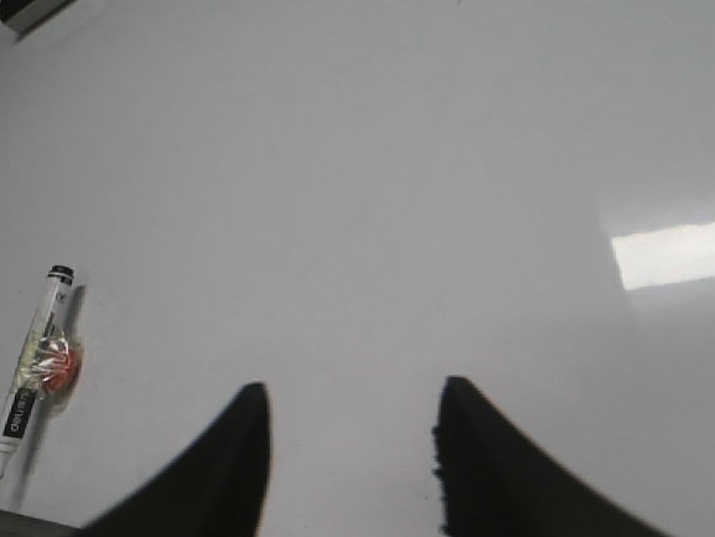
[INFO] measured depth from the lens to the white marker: 37 centimeters
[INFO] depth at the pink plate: not in this picture
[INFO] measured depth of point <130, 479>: 33 centimeters
